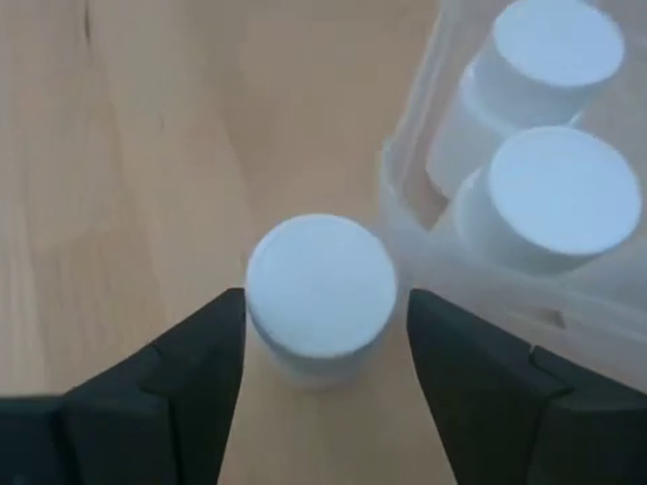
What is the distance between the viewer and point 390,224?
186 mm

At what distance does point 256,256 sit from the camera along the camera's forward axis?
0.105 meters

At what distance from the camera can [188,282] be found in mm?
172

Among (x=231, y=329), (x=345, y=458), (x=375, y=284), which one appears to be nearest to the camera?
(x=231, y=329)

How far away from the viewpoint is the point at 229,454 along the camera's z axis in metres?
0.149

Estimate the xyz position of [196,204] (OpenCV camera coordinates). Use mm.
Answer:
(-55, -17, 186)

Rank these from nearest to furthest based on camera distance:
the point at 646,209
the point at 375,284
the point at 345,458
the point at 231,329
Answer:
the point at 231,329 < the point at 375,284 < the point at 345,458 < the point at 646,209

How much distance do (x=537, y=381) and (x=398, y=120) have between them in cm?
16.2

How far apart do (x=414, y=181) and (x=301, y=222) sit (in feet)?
0.329

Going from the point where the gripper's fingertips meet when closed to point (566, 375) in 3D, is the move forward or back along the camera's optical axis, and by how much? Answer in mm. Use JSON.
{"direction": "back", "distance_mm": 41}

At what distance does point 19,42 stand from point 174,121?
10.4cm

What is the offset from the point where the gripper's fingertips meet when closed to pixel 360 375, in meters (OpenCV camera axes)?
(0.011, 0.030, 0.052)

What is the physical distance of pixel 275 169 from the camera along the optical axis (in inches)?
7.68

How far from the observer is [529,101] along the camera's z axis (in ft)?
0.441

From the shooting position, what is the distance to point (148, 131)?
200 millimetres

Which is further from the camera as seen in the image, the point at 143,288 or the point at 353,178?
the point at 353,178

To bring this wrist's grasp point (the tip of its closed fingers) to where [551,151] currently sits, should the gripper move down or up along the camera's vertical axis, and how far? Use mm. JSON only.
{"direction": "up", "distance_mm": 42}

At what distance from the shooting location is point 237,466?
0.147 metres

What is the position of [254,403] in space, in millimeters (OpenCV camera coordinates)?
(-25, 58, 156)

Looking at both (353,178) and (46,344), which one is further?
(353,178)

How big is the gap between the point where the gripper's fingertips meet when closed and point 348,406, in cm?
6.2

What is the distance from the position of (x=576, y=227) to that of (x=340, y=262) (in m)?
0.058

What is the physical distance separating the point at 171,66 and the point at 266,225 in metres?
0.103

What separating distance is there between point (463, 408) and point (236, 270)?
11.2 centimetres

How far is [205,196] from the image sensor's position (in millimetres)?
188

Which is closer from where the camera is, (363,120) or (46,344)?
(46,344)

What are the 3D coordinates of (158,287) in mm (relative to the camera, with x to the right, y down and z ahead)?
(-66, 18, 171)
